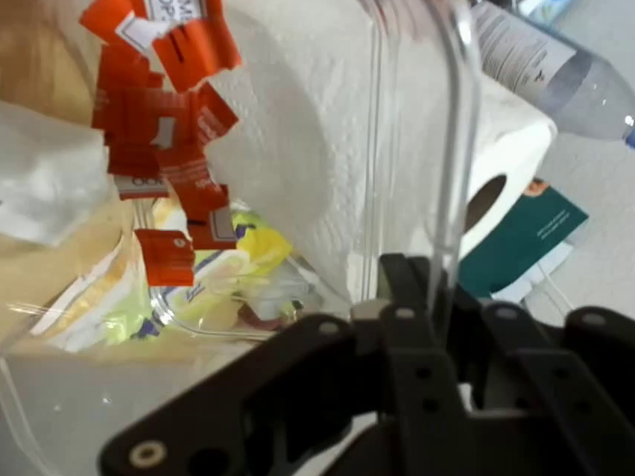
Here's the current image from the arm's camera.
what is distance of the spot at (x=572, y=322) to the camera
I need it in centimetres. 11.9 centimetres
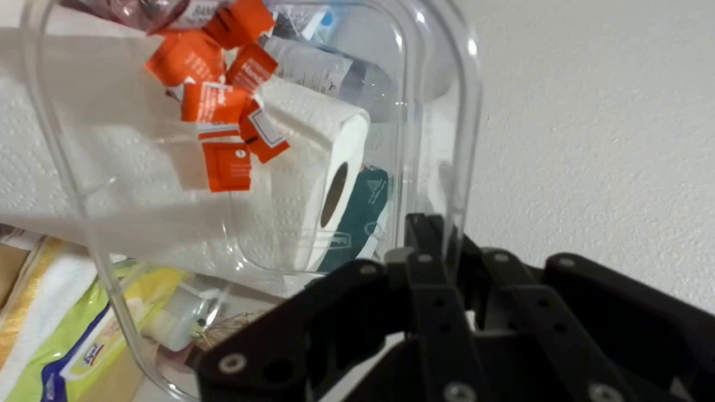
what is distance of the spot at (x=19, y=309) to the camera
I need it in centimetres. 41.4 centimetres
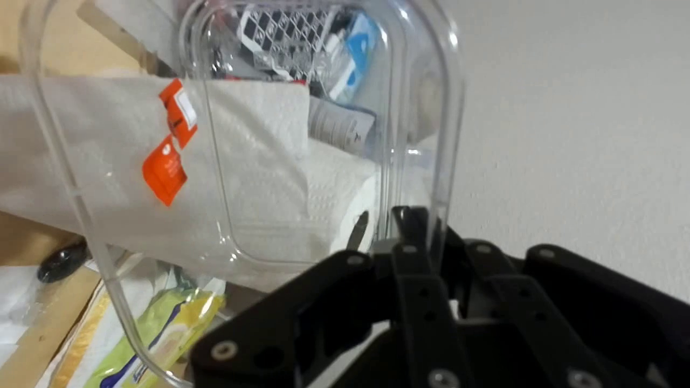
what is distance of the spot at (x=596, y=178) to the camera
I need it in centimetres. 65.3 centimetres
